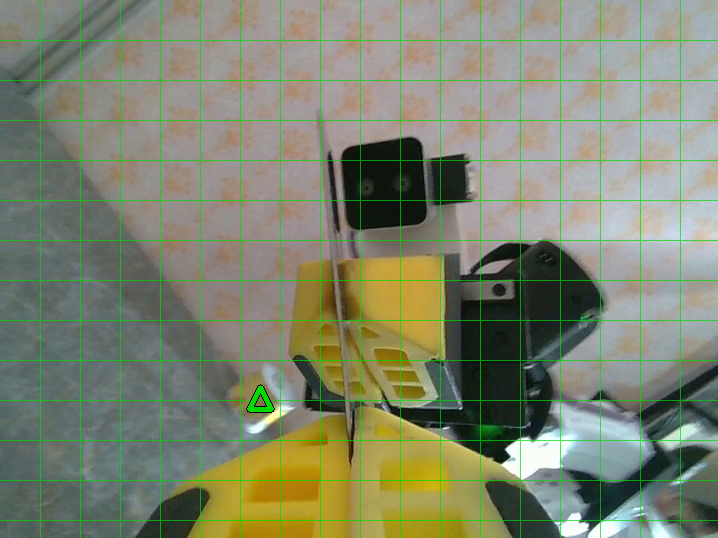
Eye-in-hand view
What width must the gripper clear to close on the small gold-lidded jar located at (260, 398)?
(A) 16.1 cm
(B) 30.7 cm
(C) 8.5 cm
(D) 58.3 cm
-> C
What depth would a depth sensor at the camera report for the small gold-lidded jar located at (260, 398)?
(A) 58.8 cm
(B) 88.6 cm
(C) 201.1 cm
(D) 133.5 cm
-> A
